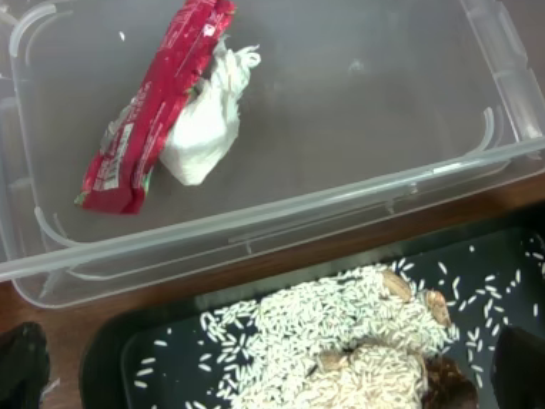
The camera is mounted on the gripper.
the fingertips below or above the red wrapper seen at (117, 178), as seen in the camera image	below
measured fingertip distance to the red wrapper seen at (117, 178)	13.4 centimeters
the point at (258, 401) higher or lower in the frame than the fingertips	lower
